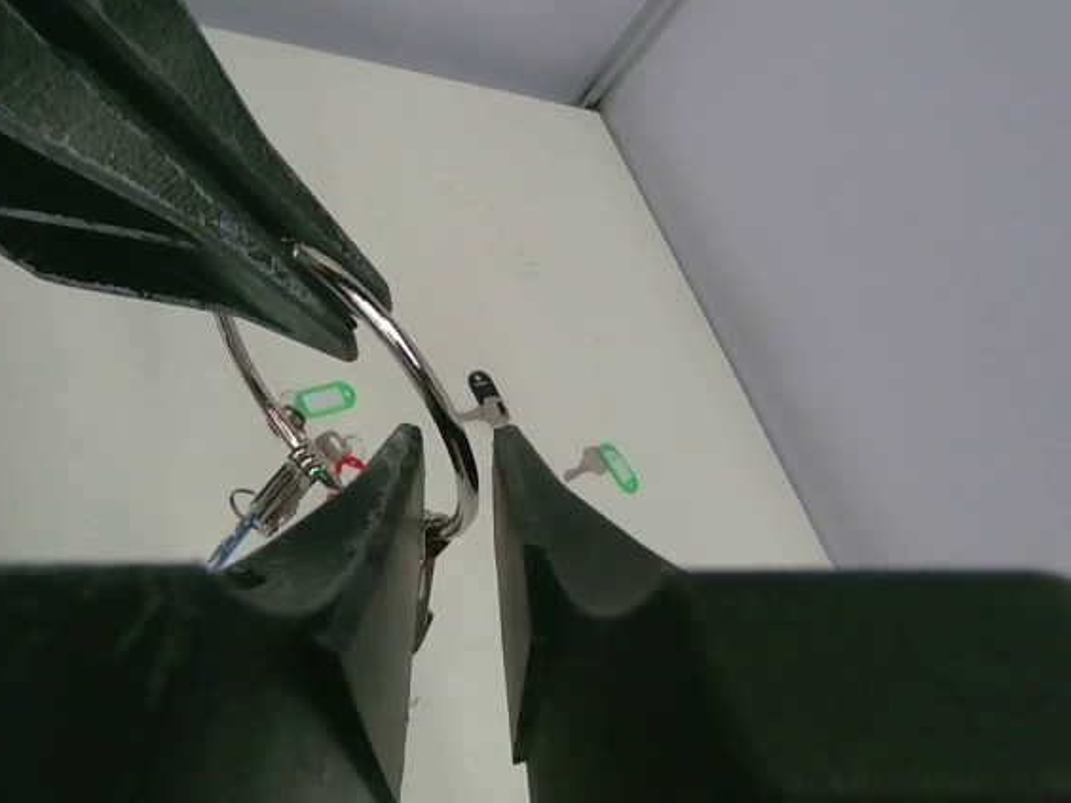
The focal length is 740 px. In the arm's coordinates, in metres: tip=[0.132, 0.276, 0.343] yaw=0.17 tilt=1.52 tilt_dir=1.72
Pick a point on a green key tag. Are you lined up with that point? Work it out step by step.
Green key tag: pixel (325, 399)
Spot straight below the gripper: (173, 714)
Gap right in the image ≈ 0.058 m
Gap up in the image ≈ 0.214 m
Image right, in the arm's axes = (cos(yaw), sin(yaw)) = (cos(0.17), sin(0.17)) = (0.986, 0.169)
Image up, in the arm's axes = (-sin(yaw), cos(yaw)) = (-0.169, 0.986)
Move = gap right * image right + gap up * image up = 0.058 * (0.986, 0.169) + 0.214 * (-0.169, 0.986) = (0.021, 0.221) m
Goal = tip + move = (0.132, 0.276) + (0.021, 0.221) = (0.153, 0.497) m
Distance to move = sqrt(0.021^2 + 0.221^2) = 0.222 m
Lined up (within 0.02 m)? 0.222 >= 0.02, so no
